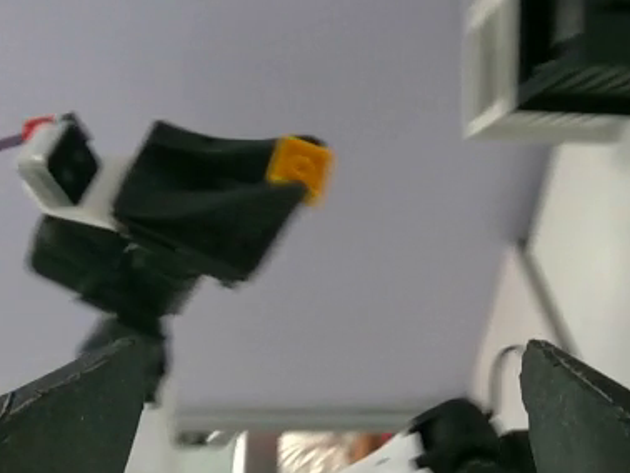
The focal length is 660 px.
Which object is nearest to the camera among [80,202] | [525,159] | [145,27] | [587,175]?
[80,202]

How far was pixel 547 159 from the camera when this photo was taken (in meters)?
0.743

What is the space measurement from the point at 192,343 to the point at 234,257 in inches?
20.28

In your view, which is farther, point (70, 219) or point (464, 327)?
point (464, 327)

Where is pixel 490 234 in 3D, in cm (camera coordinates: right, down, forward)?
(21.8, -0.3, 80.2)

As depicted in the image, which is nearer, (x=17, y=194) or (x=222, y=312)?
(x=17, y=194)

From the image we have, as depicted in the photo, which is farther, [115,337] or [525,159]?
[525,159]

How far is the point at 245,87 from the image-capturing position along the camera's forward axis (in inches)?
27.23

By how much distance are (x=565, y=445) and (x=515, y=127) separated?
0.447 metres

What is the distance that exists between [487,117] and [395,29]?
218mm

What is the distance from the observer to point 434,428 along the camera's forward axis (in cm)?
57.4

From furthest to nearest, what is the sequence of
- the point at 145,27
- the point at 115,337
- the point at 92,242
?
the point at 145,27, the point at 115,337, the point at 92,242

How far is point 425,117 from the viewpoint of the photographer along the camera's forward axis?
71.6 centimetres

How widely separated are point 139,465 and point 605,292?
1.404 ft

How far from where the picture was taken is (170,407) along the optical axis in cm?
56.2

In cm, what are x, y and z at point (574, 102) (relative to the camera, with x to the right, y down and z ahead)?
(17.3, -8.9, 43.0)

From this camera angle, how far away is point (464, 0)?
0.646 meters

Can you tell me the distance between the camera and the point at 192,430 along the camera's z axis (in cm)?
94.8

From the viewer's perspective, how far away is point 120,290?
0.491m

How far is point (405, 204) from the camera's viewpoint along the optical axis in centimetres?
77.8

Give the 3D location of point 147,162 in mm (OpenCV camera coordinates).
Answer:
(-107, -47, 432)

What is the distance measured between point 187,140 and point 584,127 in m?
0.325

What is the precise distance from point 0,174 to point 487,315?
620 mm
